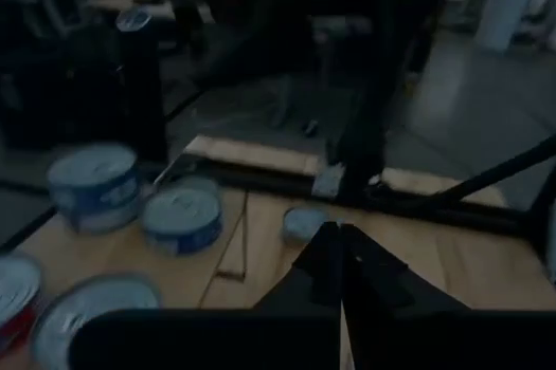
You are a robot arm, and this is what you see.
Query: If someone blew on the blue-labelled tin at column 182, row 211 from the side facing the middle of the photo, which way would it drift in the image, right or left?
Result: Left
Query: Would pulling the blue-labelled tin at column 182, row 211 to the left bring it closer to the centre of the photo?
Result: No
